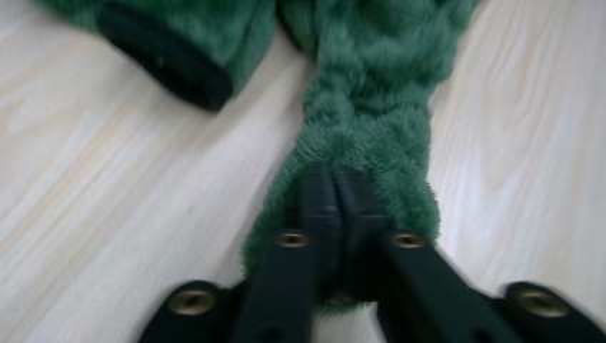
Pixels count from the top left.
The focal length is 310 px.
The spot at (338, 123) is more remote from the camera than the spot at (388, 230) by four centimetres.
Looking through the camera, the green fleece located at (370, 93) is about thirteen centimetres away.
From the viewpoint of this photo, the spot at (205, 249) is eleven centimetres away.
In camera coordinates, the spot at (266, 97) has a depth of fourteen centimetres.
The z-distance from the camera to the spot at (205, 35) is twelve centimetres.
